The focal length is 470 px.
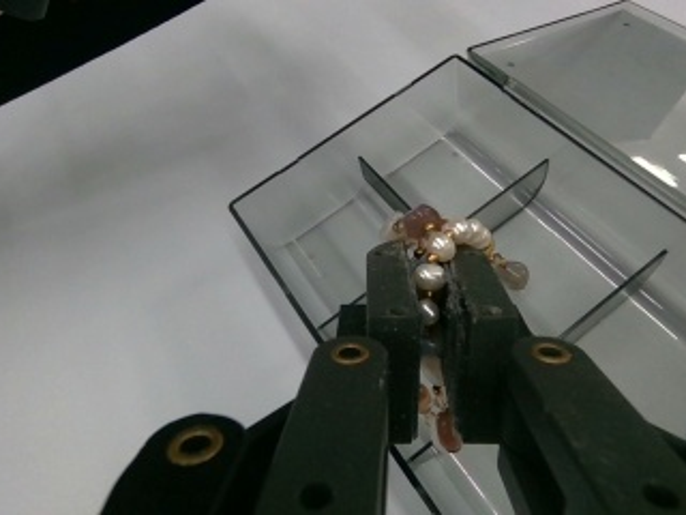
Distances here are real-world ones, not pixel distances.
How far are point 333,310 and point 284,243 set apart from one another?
47mm

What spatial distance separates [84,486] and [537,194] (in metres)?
0.234

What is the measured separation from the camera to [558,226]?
19.9 cm

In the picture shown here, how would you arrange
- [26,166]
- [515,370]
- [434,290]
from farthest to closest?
[26,166] > [434,290] > [515,370]

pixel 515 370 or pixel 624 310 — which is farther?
pixel 624 310

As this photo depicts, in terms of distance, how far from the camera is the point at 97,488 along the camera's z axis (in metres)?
0.203

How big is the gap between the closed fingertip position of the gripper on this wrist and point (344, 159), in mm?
115

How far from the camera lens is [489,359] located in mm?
73

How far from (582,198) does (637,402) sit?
0.295ft

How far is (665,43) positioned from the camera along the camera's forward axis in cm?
23.2

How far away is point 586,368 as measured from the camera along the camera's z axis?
6.3cm

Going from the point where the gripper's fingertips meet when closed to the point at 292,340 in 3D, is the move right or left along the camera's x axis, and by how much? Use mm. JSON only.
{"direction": "left", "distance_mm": 41}

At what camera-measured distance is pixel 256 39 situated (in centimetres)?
32.6

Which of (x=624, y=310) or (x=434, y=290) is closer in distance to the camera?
(x=434, y=290)

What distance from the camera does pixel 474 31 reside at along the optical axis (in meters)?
0.275

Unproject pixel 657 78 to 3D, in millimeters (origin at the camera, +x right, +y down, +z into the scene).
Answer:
(161, -92, 223)

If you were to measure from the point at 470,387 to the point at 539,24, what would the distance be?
26.5cm

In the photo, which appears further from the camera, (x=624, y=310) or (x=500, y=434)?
(x=624, y=310)

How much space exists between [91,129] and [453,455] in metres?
0.302

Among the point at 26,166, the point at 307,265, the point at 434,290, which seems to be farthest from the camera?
the point at 26,166

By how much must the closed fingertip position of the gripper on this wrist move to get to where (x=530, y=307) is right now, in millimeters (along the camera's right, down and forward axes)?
(58, 14, 75)

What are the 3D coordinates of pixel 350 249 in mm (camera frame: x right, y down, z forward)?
(4, -4, 222)

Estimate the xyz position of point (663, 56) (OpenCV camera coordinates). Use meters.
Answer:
(0.168, -0.106, 0.229)

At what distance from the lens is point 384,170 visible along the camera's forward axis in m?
0.236

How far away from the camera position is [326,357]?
7.0cm

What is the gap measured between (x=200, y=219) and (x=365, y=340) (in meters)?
0.205

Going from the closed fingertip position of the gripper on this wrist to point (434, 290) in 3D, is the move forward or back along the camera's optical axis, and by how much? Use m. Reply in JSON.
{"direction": "back", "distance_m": 0.018}
